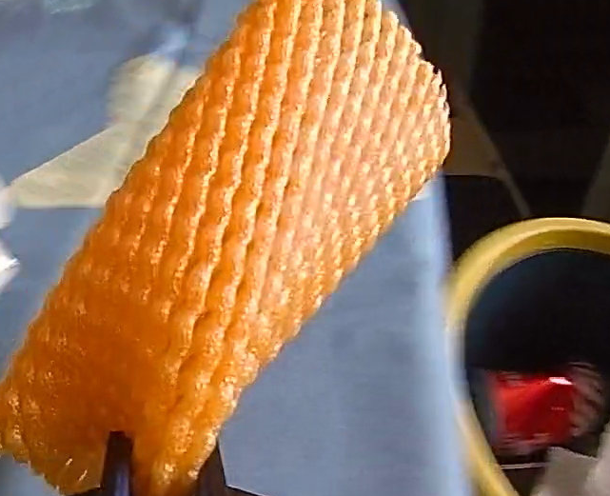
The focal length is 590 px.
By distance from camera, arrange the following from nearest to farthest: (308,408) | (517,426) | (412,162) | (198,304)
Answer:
1. (198,304)
2. (412,162)
3. (308,408)
4. (517,426)

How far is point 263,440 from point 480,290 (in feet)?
0.588

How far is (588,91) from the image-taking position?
954 mm

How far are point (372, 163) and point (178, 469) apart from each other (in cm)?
7.9

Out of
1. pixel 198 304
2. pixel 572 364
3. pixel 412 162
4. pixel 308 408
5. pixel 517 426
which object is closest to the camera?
pixel 198 304

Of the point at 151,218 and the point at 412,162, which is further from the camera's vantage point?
the point at 412,162

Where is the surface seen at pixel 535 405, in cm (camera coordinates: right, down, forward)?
(15.6, 9.6, 35.4)

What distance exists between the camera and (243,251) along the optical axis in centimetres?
11.5

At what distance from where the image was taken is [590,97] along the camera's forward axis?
3.115 ft

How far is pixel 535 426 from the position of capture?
352 millimetres

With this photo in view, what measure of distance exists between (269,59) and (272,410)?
0.126 metres

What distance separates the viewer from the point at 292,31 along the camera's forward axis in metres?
0.129

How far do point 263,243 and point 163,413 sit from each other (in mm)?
39

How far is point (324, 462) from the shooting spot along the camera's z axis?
190 mm

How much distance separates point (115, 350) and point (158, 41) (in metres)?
0.342

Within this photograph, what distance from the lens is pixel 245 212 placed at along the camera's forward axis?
11.6 centimetres

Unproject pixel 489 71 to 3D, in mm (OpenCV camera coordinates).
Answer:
(481, -440, 1384)

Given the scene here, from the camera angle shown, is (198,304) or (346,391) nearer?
(198,304)

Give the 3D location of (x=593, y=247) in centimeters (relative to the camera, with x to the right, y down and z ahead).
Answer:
(19.3, -0.5, 35.4)

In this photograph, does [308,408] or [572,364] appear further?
[572,364]

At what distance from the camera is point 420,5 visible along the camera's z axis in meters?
1.616

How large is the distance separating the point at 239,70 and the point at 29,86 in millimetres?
301

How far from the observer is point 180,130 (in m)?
0.120
